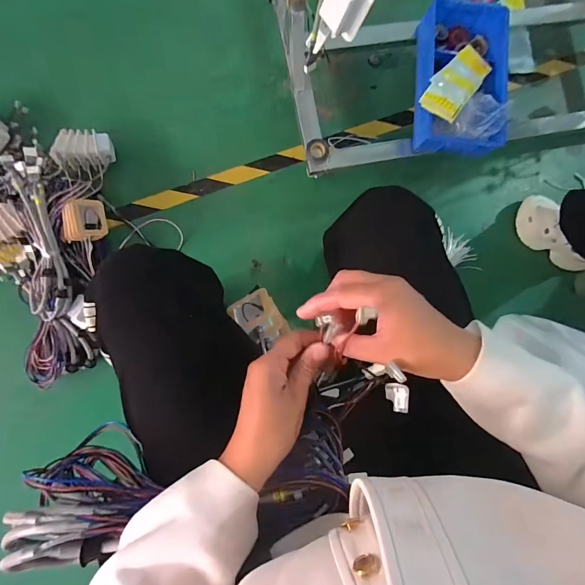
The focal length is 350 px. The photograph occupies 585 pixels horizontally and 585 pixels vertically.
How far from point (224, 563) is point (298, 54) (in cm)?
93.7

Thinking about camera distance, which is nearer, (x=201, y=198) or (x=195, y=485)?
(x=195, y=485)

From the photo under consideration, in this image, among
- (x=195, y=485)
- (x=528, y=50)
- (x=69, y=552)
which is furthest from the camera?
(x=528, y=50)

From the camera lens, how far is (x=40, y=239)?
772 millimetres

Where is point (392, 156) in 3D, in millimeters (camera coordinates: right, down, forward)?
(273, -372, 960)

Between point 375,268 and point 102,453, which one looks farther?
point 375,268

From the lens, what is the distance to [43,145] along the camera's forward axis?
0.90 metres

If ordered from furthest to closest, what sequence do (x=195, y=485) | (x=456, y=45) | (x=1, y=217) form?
(x=456, y=45), (x=1, y=217), (x=195, y=485)

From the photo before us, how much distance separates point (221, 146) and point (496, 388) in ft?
3.04

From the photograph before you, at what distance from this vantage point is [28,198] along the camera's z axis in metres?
0.77

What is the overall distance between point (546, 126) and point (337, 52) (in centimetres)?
65.3

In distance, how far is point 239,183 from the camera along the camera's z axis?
93.9 centimetres

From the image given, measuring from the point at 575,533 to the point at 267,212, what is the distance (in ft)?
2.83

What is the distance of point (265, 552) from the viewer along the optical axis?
0.30 metres

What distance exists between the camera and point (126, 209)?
0.90 metres

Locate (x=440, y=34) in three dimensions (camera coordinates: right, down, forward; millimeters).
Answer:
(392, -682, 929)

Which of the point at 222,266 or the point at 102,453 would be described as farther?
the point at 222,266

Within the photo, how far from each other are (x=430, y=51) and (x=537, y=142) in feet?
1.46

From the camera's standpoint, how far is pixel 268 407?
28.9cm

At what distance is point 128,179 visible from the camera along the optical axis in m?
0.97

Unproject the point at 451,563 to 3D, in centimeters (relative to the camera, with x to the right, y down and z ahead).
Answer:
(7.9, 13.4, 17.3)

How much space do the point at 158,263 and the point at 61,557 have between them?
0.995 ft

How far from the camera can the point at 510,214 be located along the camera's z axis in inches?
39.61
